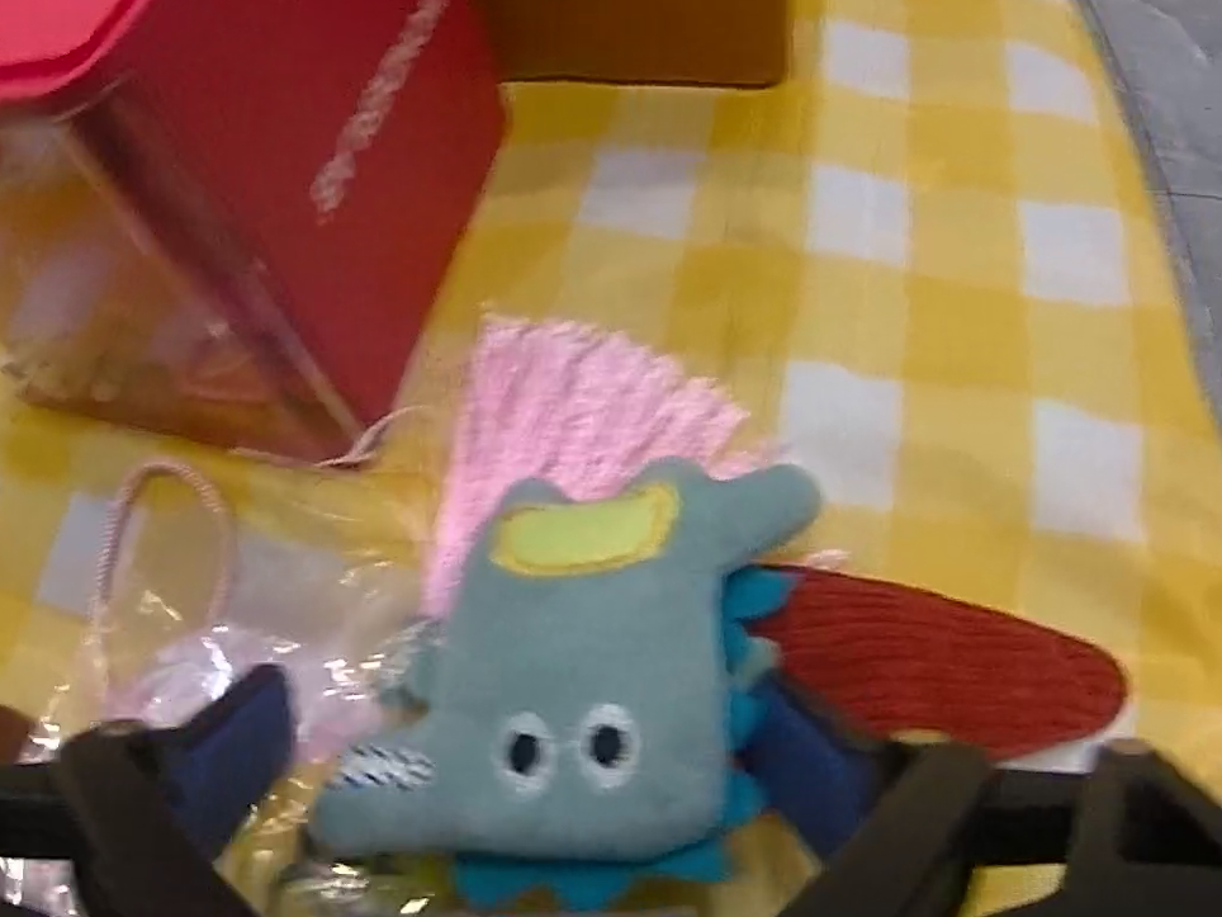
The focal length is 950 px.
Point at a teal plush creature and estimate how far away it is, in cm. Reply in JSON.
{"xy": [582, 729], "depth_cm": 13.7}
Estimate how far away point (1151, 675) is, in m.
0.15
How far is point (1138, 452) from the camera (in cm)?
17.2
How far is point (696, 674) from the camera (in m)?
0.14
